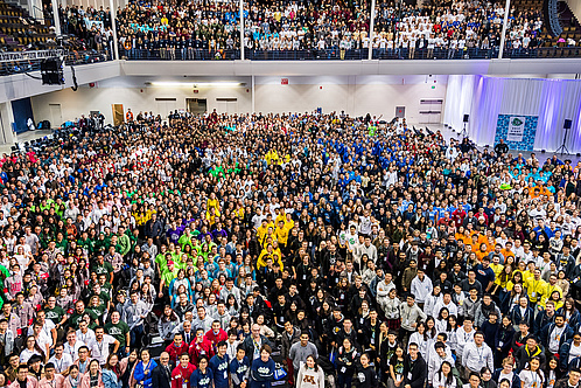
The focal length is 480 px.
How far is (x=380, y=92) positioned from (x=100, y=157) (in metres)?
19.4

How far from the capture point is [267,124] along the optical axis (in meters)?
21.9

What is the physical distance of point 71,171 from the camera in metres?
14.3

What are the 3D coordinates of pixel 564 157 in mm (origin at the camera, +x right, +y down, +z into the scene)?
(12779, -1697, 22783)

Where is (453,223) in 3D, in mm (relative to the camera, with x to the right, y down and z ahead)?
(3484, 645, 10328)

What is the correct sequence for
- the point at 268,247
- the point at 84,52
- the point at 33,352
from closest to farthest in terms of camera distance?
the point at 33,352
the point at 268,247
the point at 84,52

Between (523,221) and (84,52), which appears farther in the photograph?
(84,52)

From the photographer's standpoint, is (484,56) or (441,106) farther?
(441,106)

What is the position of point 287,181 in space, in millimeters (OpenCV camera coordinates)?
(-87, -330, 13241)

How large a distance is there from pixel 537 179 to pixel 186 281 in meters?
11.4

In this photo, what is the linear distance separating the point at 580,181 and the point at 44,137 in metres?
22.8

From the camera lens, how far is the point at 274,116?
78.1 ft

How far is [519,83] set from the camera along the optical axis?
23.0 meters

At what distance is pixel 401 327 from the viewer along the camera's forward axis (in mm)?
7519

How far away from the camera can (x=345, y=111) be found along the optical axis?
3057 centimetres

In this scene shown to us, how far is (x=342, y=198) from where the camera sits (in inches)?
481

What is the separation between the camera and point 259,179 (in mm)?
13813

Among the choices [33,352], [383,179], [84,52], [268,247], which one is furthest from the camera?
[84,52]

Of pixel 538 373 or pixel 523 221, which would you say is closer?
pixel 538 373

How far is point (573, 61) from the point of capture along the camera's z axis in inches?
963

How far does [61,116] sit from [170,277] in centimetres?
2452

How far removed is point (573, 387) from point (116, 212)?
8862mm

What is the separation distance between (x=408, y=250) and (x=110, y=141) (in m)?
12.9
